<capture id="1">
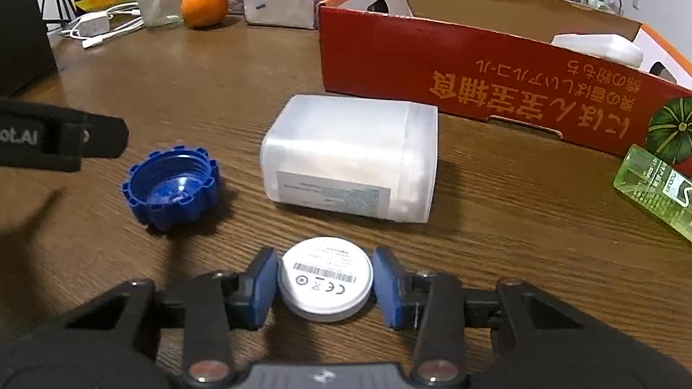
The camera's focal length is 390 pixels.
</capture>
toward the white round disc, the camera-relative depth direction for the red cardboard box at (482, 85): closer
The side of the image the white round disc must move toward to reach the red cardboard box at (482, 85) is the right.
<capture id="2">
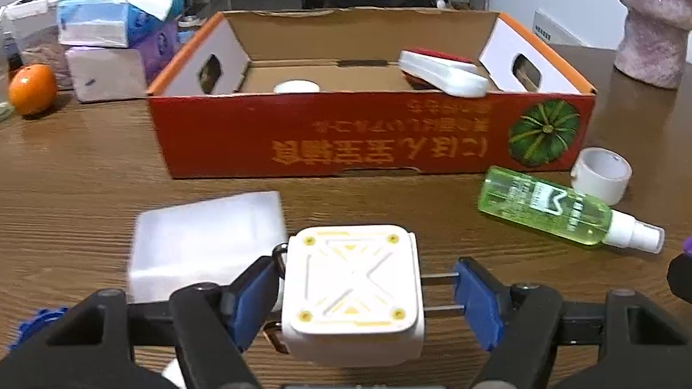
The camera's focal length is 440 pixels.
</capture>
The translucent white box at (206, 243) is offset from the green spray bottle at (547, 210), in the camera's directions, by 0.190m to the left, 0.010m down and 0.050m back.
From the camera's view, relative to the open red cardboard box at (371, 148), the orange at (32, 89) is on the left.
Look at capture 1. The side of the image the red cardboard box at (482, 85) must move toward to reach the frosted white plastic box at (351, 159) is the left.
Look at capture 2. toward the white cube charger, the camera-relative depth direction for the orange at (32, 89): closer
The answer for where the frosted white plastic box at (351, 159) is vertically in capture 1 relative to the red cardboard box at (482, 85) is down.
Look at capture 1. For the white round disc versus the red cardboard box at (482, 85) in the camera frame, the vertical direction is down.
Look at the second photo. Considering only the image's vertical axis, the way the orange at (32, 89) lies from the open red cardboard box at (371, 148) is up.
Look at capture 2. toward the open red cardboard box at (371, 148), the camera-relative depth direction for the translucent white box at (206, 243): farther
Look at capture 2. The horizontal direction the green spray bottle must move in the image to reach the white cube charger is left.
